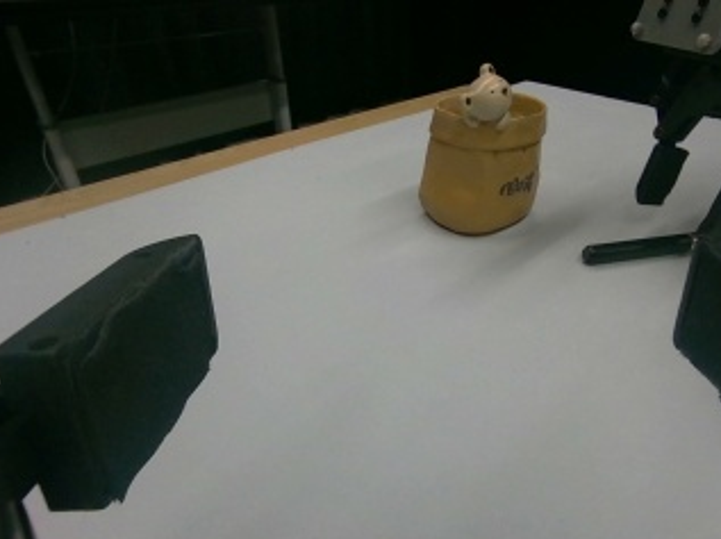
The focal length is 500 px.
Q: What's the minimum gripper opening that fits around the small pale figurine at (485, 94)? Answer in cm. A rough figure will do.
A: 3 cm
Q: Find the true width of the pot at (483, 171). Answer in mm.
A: 76 mm
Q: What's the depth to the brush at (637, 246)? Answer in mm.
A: 313 mm
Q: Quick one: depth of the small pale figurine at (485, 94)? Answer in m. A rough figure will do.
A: 0.28 m
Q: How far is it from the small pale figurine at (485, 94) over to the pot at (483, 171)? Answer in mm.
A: 50 mm
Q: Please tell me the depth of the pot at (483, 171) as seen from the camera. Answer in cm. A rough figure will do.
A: 31 cm
